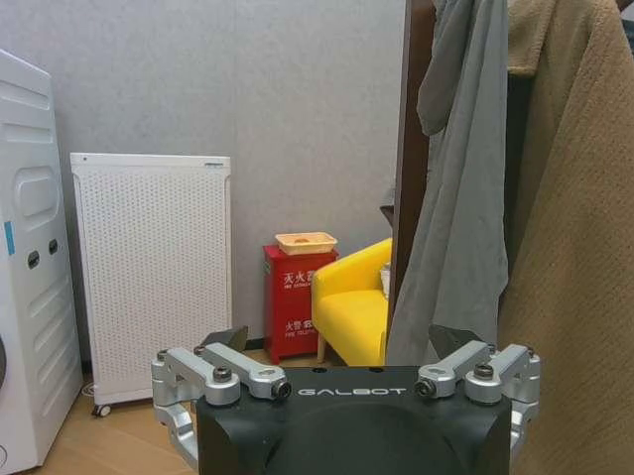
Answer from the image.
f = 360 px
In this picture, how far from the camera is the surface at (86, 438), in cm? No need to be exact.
123 centimeters

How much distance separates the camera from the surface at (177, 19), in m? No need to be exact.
1.31 meters

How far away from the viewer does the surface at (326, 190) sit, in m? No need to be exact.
1.67 meters

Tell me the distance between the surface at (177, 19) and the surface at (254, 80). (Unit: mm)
349 millimeters

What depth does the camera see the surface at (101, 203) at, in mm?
1168 millimeters

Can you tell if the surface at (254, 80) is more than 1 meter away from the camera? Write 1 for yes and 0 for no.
1

